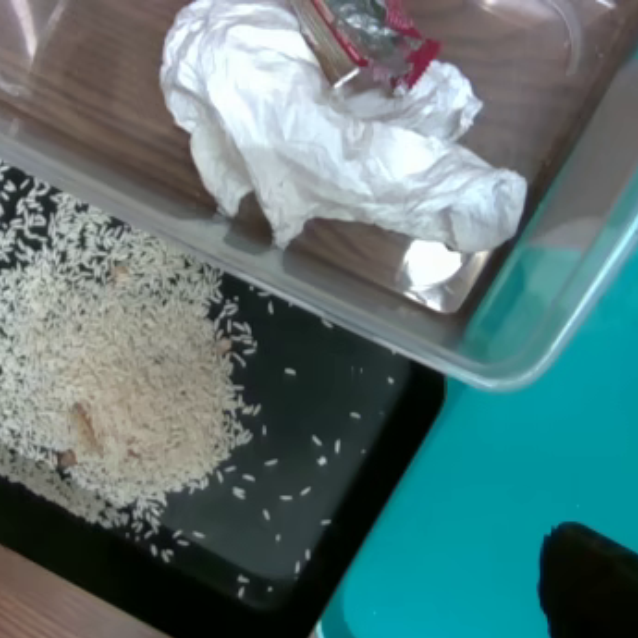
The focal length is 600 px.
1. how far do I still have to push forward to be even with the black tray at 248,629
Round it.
Around 6 inches
